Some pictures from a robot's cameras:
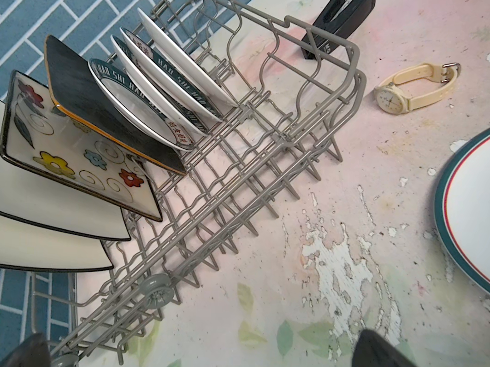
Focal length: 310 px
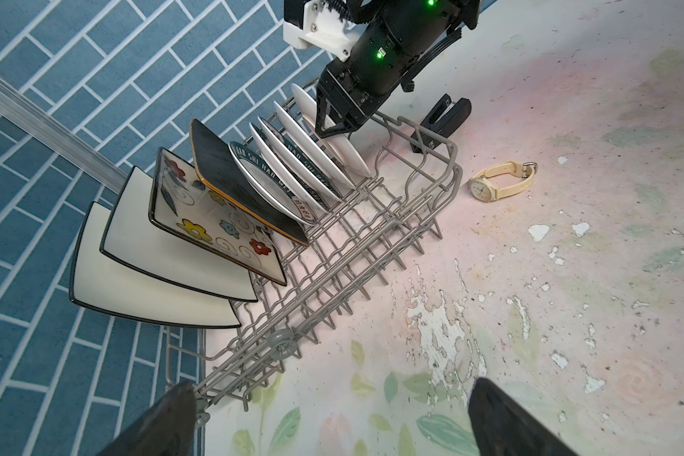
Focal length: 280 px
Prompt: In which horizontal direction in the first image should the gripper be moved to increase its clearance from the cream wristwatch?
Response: left

